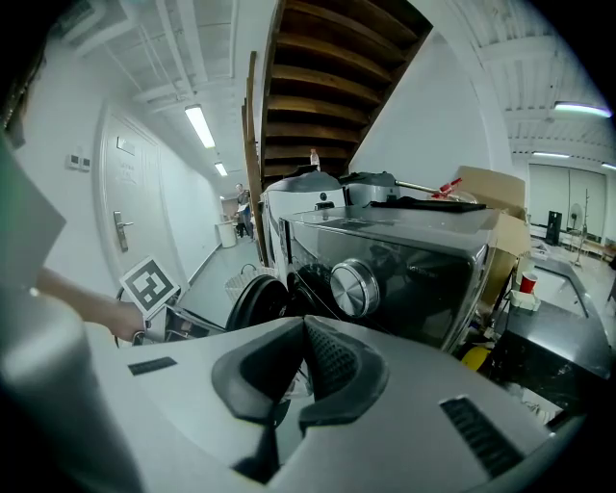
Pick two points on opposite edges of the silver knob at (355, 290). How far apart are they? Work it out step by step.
True span ≈ 5.9 cm
Edges: (343, 261), (366, 315)
Span in the image = √((366 − 343)² + (315 − 261)²) = 59 px
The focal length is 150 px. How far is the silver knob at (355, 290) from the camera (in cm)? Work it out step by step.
Depth = focal length × true span ÷ span in the image = 150 × 5.9 ÷ 59 = 15.0 cm
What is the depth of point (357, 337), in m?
0.07
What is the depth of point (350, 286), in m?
0.15
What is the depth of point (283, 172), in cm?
174.0
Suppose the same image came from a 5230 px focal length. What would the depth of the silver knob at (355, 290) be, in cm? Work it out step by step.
Depth = focal length × true span ÷ span in the image = 5230 × 5.9 ÷ 59 = 523.0 cm
